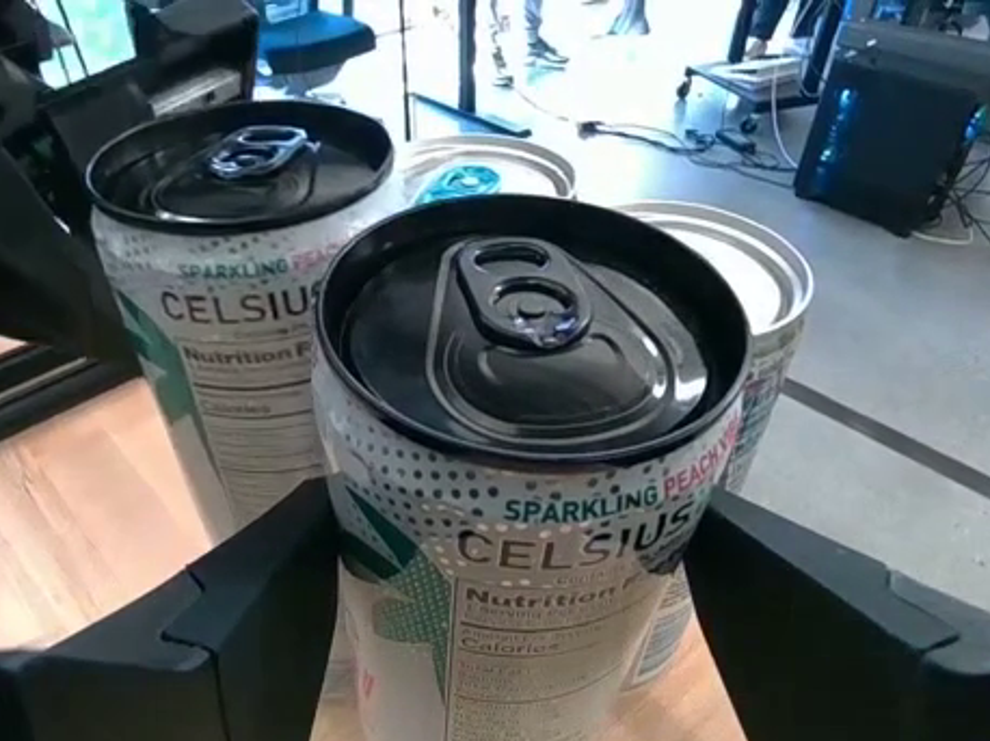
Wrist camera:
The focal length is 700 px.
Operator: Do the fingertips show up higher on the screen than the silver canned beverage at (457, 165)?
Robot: No.
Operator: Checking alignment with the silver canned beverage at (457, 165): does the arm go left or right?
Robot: Left, that's it.
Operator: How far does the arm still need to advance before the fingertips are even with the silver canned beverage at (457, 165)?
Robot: I'd say 8.3 centimeters.
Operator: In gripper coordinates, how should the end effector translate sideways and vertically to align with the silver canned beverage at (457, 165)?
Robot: You'd move 1.2 centimeters left and 4.7 centimeters up.
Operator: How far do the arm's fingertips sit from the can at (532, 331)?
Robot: I estimate 3.8 centimeters.
